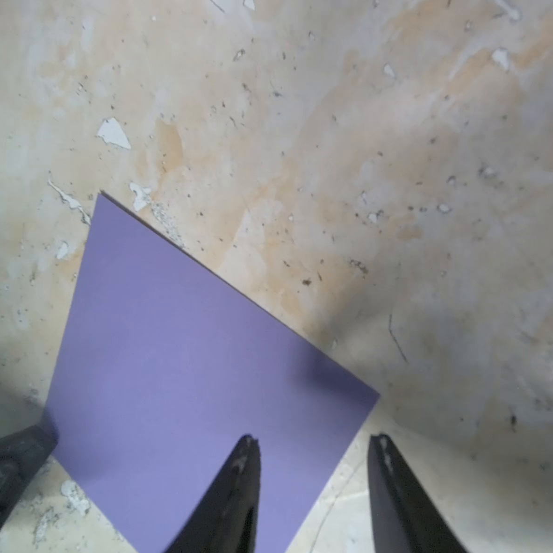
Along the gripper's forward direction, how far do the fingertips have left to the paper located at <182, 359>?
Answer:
4.5 cm.
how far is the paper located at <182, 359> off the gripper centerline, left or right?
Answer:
Left: 5.4 cm.
